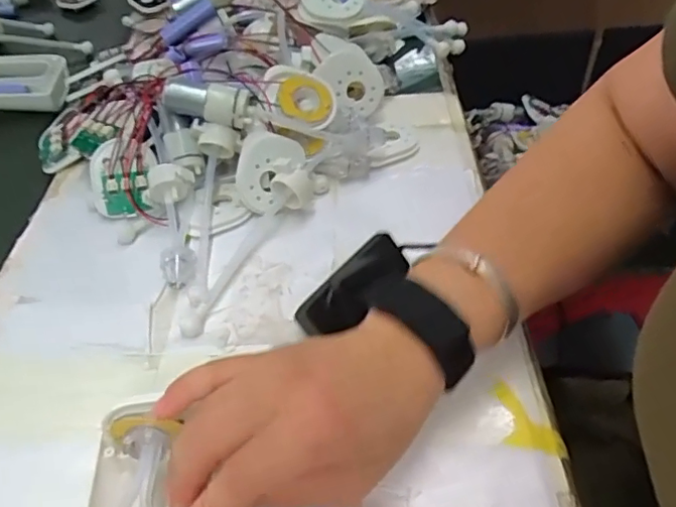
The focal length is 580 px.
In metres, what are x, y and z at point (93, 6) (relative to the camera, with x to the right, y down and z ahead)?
(-0.333, -0.336, 0.767)

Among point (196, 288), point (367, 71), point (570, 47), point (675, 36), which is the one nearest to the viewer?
point (675, 36)

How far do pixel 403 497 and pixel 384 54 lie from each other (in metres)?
0.441

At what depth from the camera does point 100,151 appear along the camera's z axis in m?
0.415

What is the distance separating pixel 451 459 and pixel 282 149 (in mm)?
242

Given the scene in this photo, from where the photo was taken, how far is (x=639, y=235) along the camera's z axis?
315 mm

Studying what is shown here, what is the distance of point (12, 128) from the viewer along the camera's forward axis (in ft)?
1.902

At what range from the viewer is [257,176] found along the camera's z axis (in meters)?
0.412

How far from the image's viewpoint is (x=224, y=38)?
0.467 m

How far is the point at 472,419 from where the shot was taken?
309 millimetres

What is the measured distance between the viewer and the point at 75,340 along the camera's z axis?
1.103 ft

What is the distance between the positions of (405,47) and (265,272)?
1.128 ft

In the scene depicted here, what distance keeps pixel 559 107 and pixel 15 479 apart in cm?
86.3

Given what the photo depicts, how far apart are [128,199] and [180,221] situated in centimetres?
4.5

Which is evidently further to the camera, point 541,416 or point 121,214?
point 121,214

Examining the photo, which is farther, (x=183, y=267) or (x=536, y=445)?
(x=183, y=267)

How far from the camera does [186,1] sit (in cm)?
48.1

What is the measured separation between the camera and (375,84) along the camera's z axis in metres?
0.474

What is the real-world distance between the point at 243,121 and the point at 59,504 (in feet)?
0.862

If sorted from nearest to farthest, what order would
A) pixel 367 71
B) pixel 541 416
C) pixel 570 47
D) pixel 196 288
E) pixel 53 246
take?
pixel 541 416 → pixel 196 288 → pixel 53 246 → pixel 367 71 → pixel 570 47

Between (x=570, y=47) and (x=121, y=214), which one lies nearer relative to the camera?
(x=121, y=214)

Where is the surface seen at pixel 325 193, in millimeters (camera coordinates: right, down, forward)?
(-10, -45, 435)

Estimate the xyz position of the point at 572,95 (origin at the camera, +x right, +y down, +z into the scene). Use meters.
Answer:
(0.352, -0.238, 0.904)
